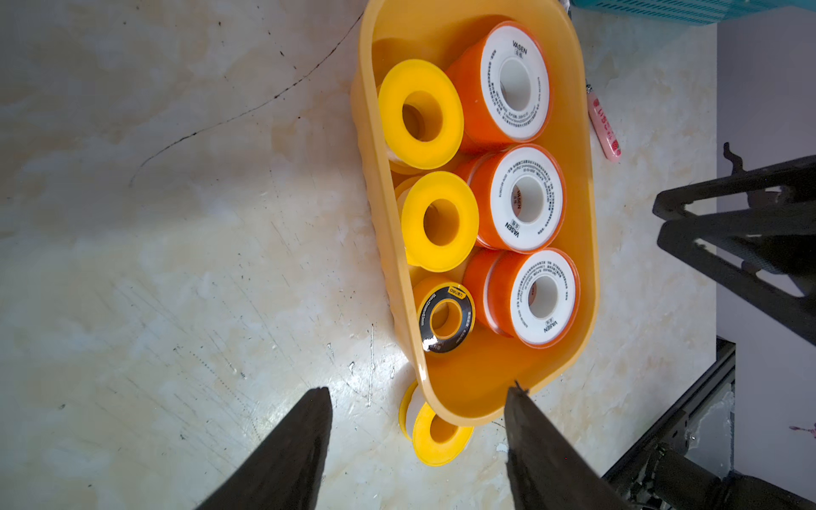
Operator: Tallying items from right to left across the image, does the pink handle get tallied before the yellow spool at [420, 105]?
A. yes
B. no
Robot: A
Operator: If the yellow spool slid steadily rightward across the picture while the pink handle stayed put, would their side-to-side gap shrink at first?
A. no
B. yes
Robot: B
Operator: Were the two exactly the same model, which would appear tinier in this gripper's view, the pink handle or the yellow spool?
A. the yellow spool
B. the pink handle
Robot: B
